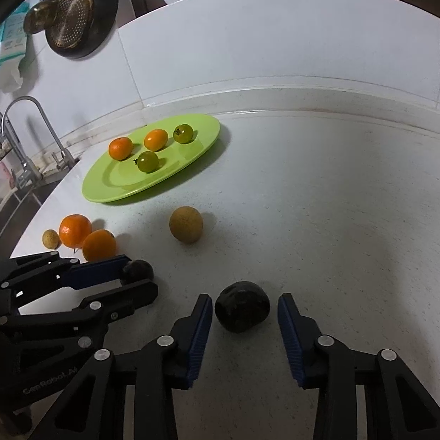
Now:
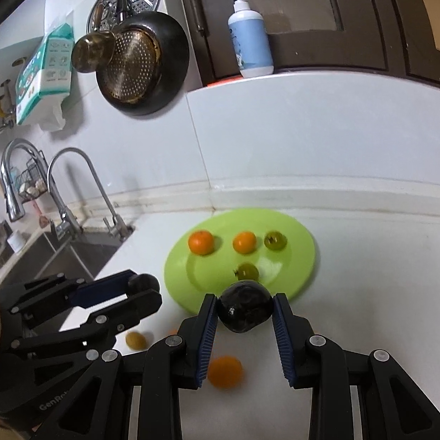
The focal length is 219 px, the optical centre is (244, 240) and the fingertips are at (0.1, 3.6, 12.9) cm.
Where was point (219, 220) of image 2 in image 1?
[143, 131]
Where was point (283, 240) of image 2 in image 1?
[191, 131]
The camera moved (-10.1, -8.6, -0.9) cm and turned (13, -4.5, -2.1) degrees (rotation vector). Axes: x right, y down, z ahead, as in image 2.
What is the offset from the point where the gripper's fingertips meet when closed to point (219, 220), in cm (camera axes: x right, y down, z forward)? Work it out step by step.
Match in image 1: (143, 131)
Lens distortion: too large to triangulate
Depth by eye ≈ 37.9 cm
Right of the camera = (x - centre x) · depth / focal length = (219 - 244) · 37.9 / 219 = -4.3 cm
Down from the camera = (y - centre y) · depth / focal length = (220 - 240) · 37.9 / 219 = -3.5 cm
From the fingertips = (right, down, depth) - fingertips = (-4.3, -3.5, 37.9) - (0.1, 3.6, 12.9) = (-4.4, -7.1, 25.0) cm
Between the fingers? no
